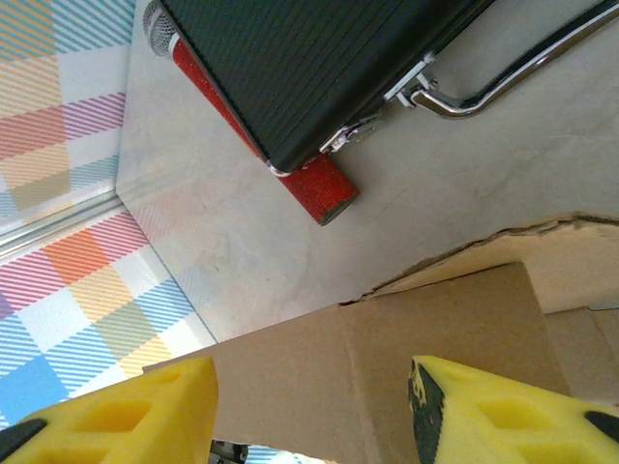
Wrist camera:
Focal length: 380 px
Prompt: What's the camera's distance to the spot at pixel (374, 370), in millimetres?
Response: 124 millimetres

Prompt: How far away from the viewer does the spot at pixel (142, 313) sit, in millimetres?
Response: 764 millimetres

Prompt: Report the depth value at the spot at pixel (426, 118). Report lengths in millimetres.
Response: 227 millimetres

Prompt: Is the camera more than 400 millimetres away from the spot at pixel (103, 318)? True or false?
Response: true

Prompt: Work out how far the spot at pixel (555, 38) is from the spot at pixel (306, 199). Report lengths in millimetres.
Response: 173 millimetres

